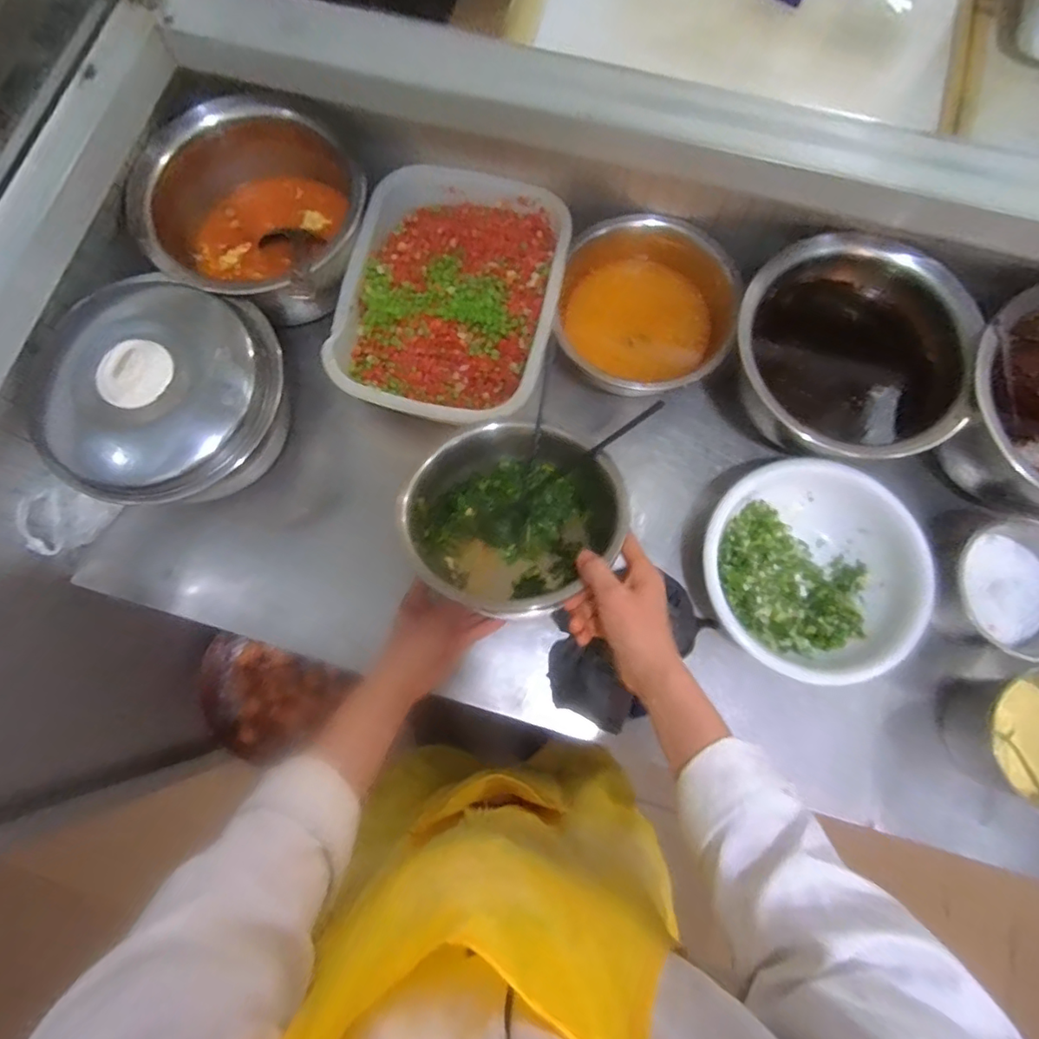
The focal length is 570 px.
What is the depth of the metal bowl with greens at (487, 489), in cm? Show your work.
Edge pixels: (397, 517), (631, 517)
True size ≈ 24.8 cm
Apparent size = 631 − 397 = 234 px
Depth = focal length × true size ÷ apparent size = 570 × 24.8 ÷ 234 = 60.4 cm
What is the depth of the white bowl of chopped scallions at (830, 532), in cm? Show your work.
Edge pixels: (702, 572), (935, 572)
True size ≈ 27.0 cm
Apparent size = 935 − 702 = 233 px
Depth = focal length × true size ÷ apparent size = 570 × 27.0 ÷ 233 = 66.1 cm
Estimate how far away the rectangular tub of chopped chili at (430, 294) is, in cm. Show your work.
Edge pixels: (486, 173), (419, 418)
True size ≈ 32.4 cm
Apparent size = √((486 − 419)² + (418 − 173)²) = 254 px
Depth = focal length × true size ÷ apparent size = 570 × 32.4 ÷ 254 = 72.7 cm
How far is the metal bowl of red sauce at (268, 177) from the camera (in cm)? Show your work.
Edge pixels: (136, 158), (352, 249)
True size ≈ 29.3 cm
Apparent size = √((352 − 136)² + (249 − 158)²) = 234 px
Depth = focal length × true size ÷ apparent size = 570 × 29.3 ÷ 234 = 71.4 cm
